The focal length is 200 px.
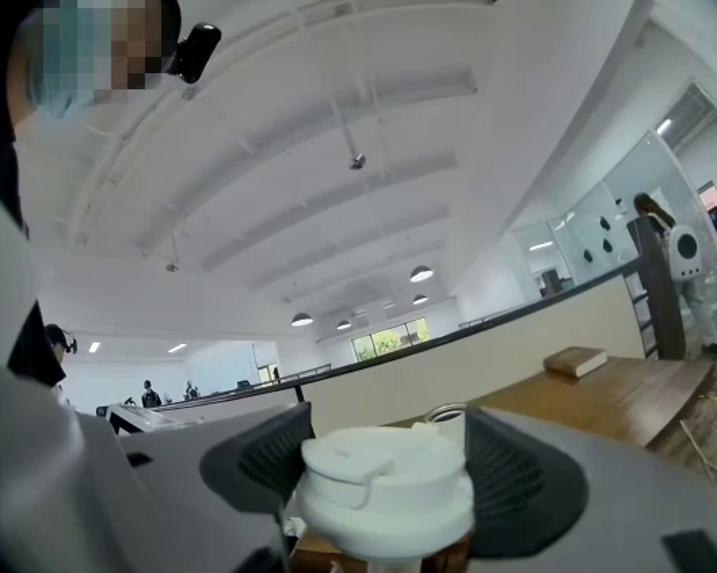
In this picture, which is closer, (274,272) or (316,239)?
(316,239)

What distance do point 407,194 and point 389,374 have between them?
11.691ft

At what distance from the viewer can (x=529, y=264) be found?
284.9 centimetres

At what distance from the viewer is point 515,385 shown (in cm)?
59.6

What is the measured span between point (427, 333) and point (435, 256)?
7.409 ft

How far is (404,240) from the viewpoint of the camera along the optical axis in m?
4.725

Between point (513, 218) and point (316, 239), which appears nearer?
point (513, 218)

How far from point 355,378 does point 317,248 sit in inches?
156.47

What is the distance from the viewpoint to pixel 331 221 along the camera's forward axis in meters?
3.867

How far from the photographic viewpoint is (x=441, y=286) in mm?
5774

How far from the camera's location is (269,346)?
5964 millimetres

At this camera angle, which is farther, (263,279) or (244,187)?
(263,279)

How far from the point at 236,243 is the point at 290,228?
115.3cm

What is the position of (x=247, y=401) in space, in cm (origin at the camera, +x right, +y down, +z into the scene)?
(-60.8, 59.2, 93.6)

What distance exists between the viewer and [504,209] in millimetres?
2267

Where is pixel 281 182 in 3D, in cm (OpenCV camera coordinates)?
(-115.7, -153.5, 283.7)

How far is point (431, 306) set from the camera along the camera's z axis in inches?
226.53
